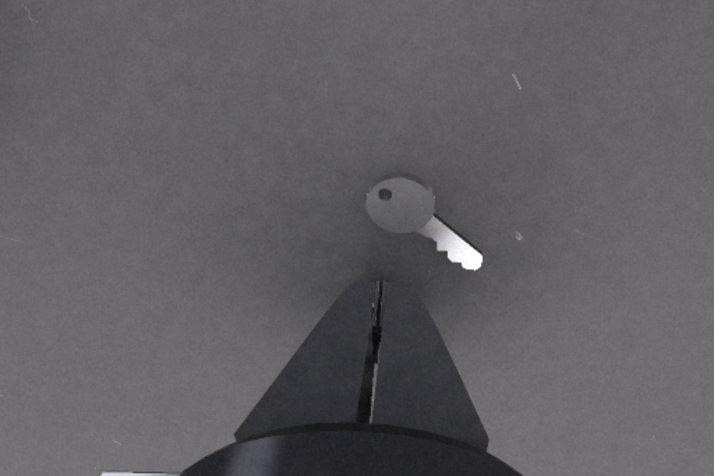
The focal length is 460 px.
Operator: Is the key near column 417, row 215 sitting left or right of the fingertips?
Robot: Right.
Operator: Would a 1.2 inches advance of the TCP along its approach vector fall short of the spot at pixel column 73, row 455? Reply YES or NO.
Robot: NO.
Operator: The spot at pixel column 31, row 425, relative to the gripper: left side or right side?
Robot: Left.
